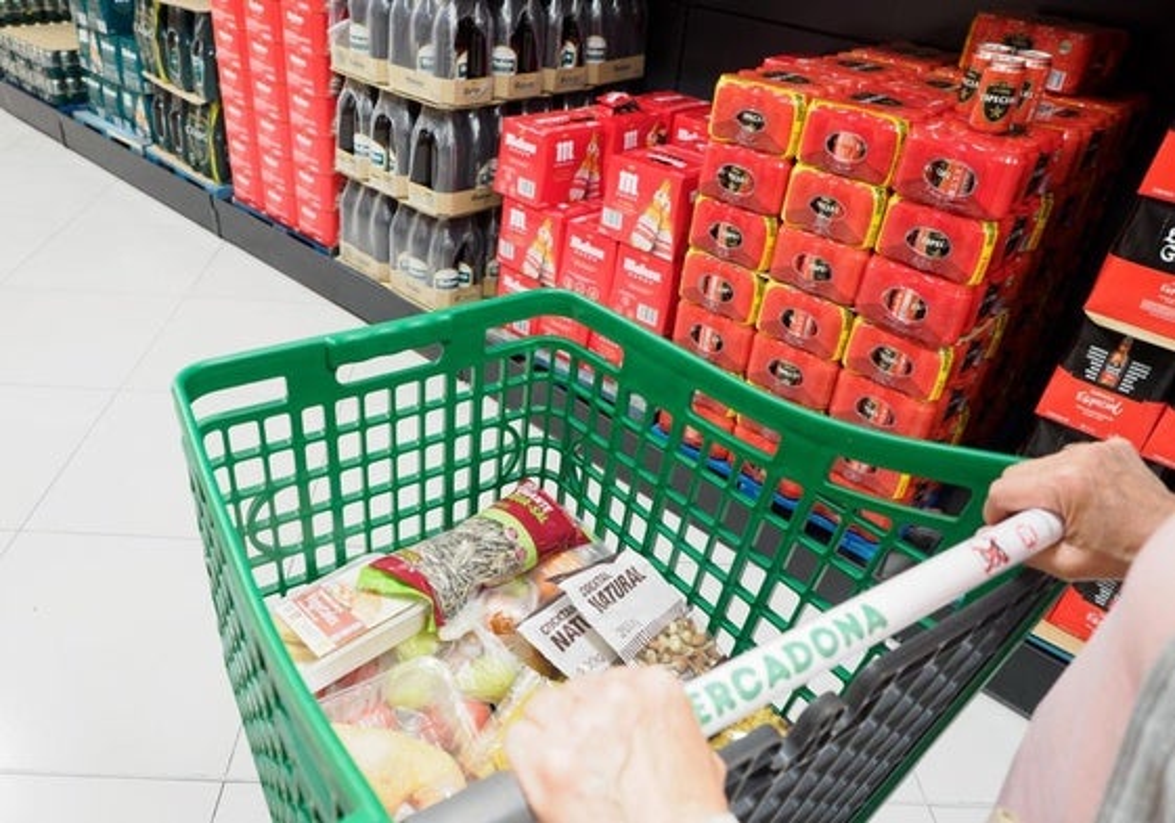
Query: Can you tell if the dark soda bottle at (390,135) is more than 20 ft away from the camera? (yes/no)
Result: no
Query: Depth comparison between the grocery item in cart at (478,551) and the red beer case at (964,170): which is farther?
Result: red beer case
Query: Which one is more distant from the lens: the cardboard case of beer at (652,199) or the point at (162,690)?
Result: cardboard case of beer at (652,199)
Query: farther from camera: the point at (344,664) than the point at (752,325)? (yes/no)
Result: no
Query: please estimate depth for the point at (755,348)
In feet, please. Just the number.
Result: 7.7
